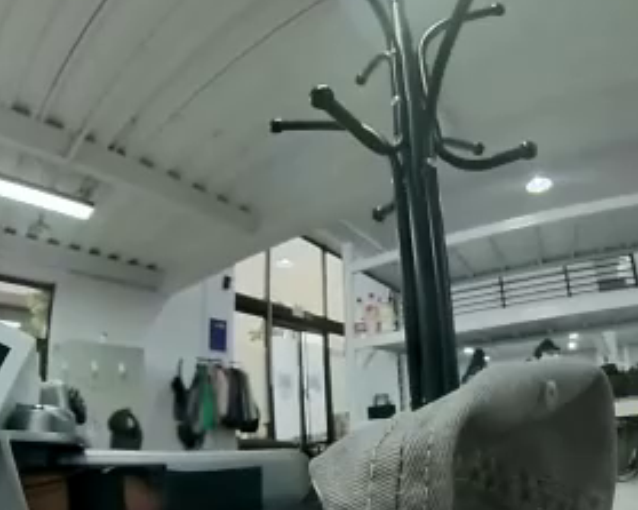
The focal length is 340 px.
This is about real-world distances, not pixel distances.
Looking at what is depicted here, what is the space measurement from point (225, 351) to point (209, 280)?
37.79 inches

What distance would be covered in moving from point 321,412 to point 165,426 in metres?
2.810

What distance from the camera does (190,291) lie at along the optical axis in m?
4.447

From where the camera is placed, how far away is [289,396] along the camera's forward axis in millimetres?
5178

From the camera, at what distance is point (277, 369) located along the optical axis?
17.007 feet

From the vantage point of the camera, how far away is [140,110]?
82.99 inches

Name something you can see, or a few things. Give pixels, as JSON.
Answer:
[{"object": "grey cap", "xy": [483, 456]}]

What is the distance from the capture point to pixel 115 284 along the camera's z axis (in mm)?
3766

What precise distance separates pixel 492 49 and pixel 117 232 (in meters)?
3.381

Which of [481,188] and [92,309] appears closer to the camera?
[481,188]

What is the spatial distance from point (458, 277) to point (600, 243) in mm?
824

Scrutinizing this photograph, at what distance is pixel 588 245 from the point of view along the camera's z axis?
144.7 cm

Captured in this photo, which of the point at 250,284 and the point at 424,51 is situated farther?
the point at 250,284

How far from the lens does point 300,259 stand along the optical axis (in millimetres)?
6199

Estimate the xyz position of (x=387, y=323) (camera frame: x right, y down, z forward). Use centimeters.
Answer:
(32.8, 32.4, 162.9)

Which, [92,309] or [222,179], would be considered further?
[92,309]

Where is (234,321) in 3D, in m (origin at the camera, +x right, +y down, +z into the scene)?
(-1.196, 0.883, 4.835)

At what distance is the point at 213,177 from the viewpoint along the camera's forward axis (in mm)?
2751
